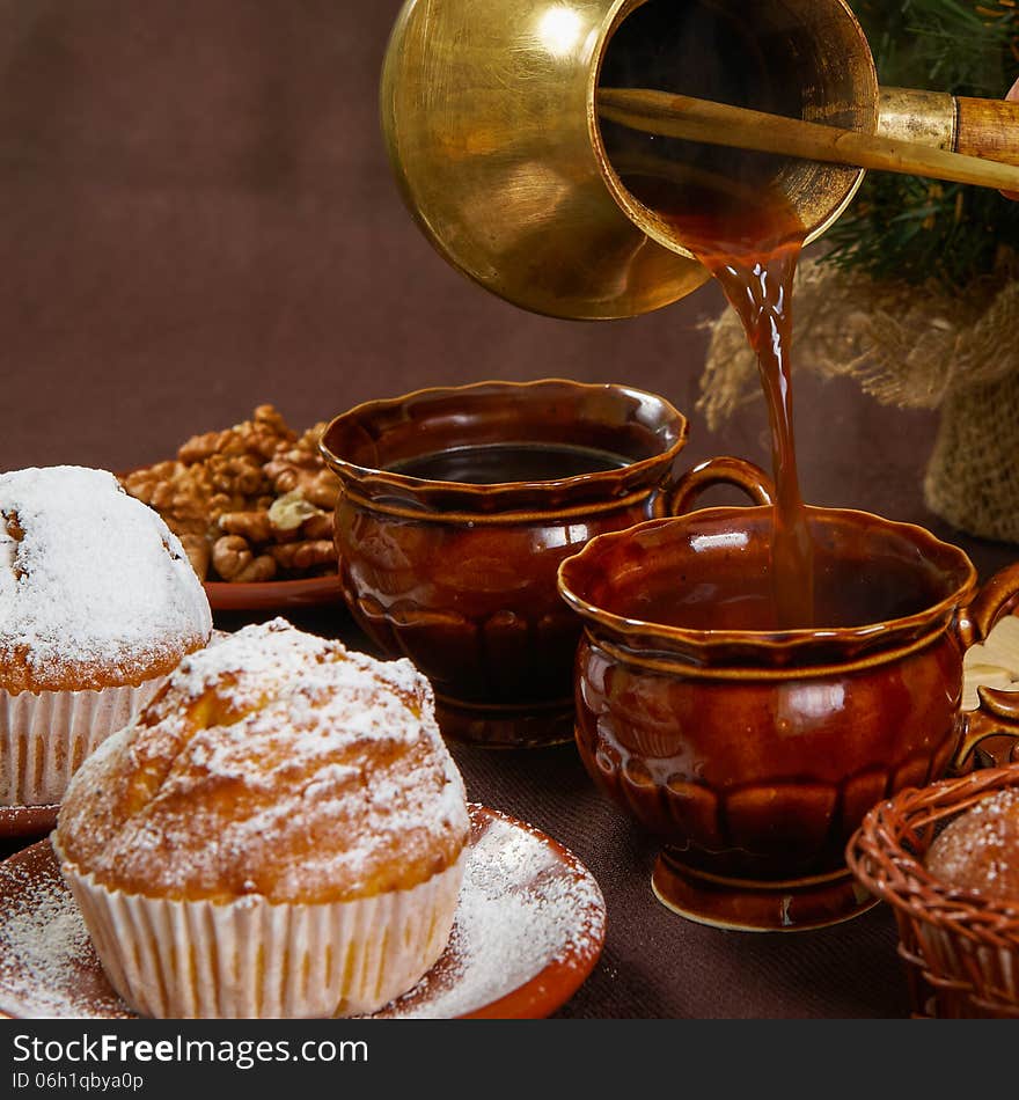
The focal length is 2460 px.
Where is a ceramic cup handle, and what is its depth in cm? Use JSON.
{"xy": [720, 477], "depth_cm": 55.7}
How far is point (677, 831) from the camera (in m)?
0.477
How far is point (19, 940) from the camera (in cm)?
45.9
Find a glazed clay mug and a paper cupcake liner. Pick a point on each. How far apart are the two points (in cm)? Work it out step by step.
Glazed clay mug: pixel (492, 533), depth ≈ 53.7 cm
Paper cupcake liner: pixel (266, 950), depth ≈ 43.7 cm
Offset across the image ≈ 8.4 cm
Depth offset = 53.7 − 43.7 = 10.0 cm
Distance = √(offset across the image² + depth offset²) = √(8.4² + 10.0²) = 13.1 cm
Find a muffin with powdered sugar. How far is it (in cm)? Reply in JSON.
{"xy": [270, 835], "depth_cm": 43.5}
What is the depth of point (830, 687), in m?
0.465
